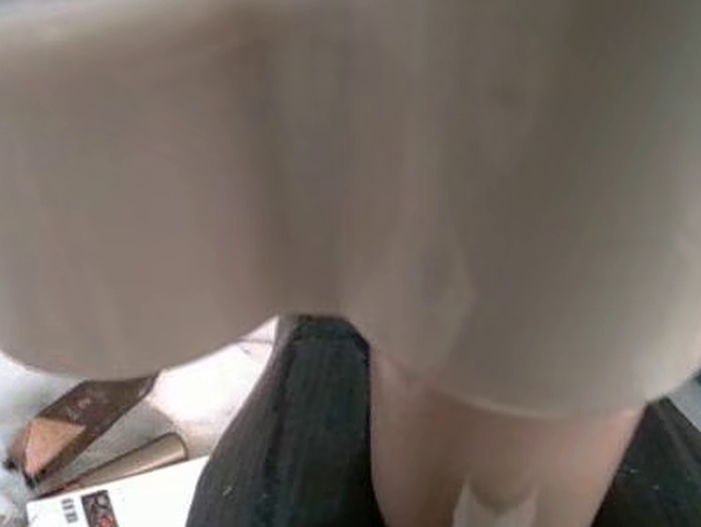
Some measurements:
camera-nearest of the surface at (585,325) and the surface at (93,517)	the surface at (585,325)
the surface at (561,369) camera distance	64 millimetres
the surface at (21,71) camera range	54 millimetres
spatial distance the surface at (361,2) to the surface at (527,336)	31 millimetres
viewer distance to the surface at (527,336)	63 millimetres
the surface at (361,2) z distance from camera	55 millimetres
